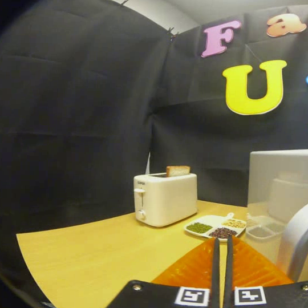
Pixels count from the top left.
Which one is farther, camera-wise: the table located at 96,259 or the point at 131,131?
The point at 131,131.
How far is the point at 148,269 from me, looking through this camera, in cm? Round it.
30 centimeters.
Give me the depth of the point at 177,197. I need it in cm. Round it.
56 centimeters.
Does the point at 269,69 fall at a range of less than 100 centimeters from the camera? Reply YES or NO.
YES.
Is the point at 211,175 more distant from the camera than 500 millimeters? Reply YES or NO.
YES.
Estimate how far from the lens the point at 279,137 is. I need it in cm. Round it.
59 centimeters.
